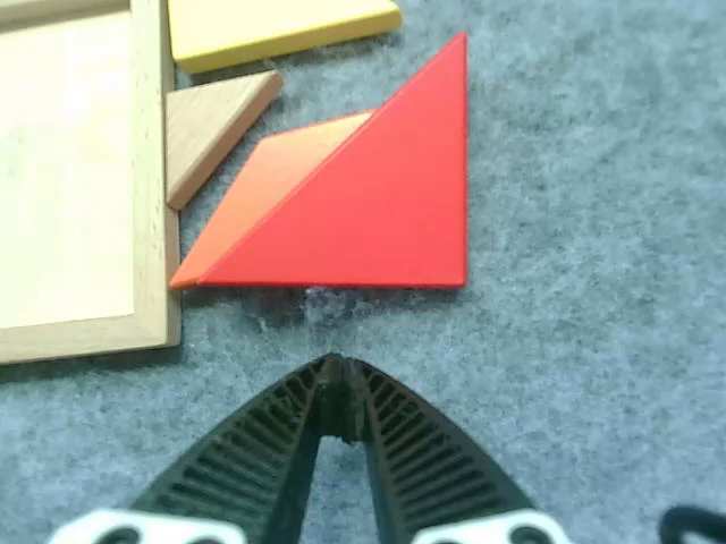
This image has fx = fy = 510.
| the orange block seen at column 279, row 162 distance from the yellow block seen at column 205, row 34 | 5 centimeters |
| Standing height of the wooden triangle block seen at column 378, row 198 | 2 centimeters |
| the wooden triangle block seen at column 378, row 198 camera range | 13 centimeters |
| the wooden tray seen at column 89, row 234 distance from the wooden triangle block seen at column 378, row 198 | 9 centimeters |
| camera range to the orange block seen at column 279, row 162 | 14 centimeters |
